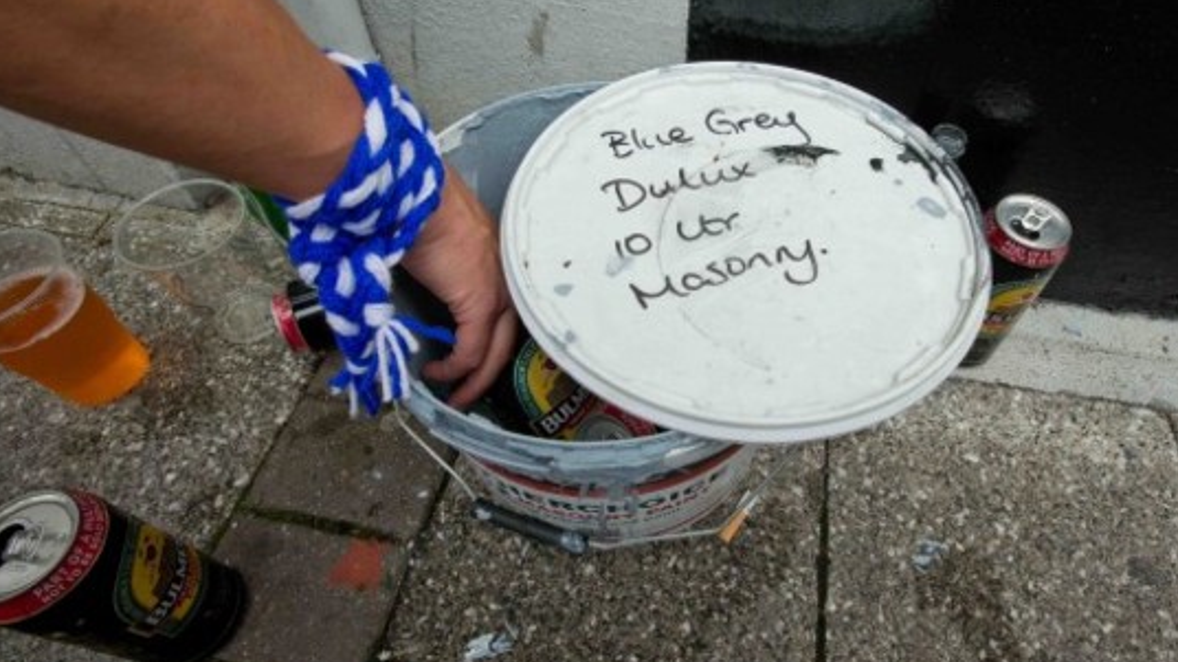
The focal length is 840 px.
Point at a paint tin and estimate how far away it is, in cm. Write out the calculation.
Location: (776, 328)
Opposite edges: (407, 407), (961, 179)
Apparent size = sqrt((961 - 407)**2 + (407 - 179)**2) = 599 px
Actual size ~ 34.1 cm
Depth = focal length * actual size / apparent size = 840 * 34.1 / 599 = 47.8 cm
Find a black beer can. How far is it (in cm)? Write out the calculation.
Location: (1018, 262)
Opposite edges: (981, 363), (1042, 199)
Apparent size = sqrt((1042 - 981)**2 + (363 - 199)**2) = 175 px
Actual size ~ 13.2 cm
Depth = focal length * actual size / apparent size = 840 * 13.2 / 175 = 63.4 cm
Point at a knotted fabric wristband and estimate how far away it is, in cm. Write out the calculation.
Location: (372, 240)
Opposite edges: (354, 412), (376, 64)
Apparent size = sqrt((376 - 354)**2 + (412 - 64)**2) = 349 px
Actual size ~ 16.5 cm
Depth = focal length * actual size / apparent size = 840 * 16.5 / 349 = 39.7 cm
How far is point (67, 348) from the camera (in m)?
0.64
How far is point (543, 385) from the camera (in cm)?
51.6
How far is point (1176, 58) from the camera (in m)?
0.62
